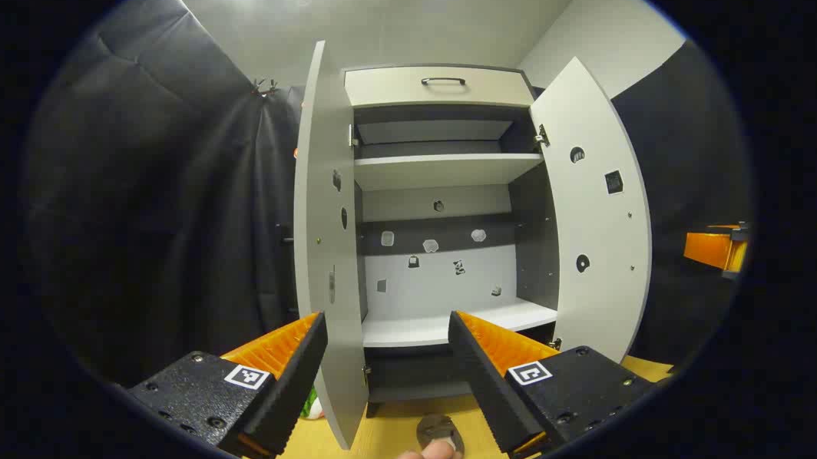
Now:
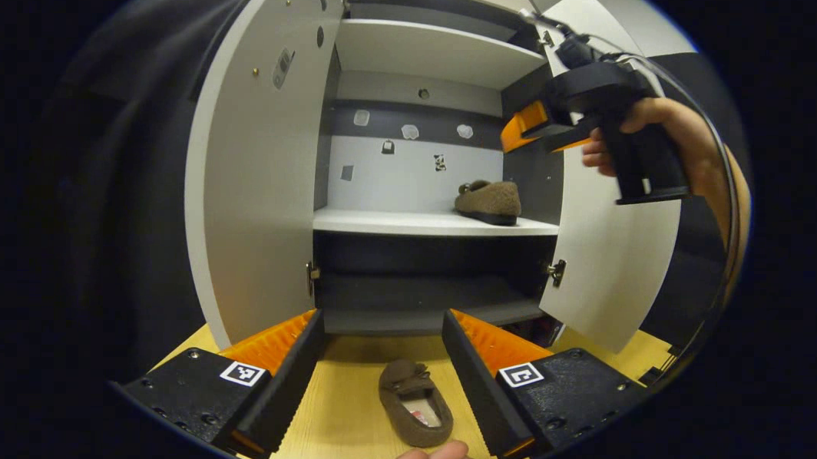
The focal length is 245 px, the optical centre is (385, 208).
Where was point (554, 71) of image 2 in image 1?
[550, 170]
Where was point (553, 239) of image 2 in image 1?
[552, 324]
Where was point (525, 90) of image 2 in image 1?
[528, 186]
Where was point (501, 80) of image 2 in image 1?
[507, 176]
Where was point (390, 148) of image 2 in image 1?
[415, 262]
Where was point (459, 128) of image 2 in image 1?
[473, 233]
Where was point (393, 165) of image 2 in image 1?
[420, 276]
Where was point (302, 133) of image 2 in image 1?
[349, 301]
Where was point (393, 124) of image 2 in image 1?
[415, 241]
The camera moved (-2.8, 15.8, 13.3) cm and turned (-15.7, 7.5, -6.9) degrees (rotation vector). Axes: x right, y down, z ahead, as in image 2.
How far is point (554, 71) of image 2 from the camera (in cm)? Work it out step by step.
Match in image 1: (550, 170)
Lens distortion: too large to triangulate
Estimated depth ≈ 35.7 cm
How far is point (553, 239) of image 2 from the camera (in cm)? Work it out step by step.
Match in image 1: (552, 324)
Lens distortion: too large to triangulate
Estimated depth ≈ 40.8 cm
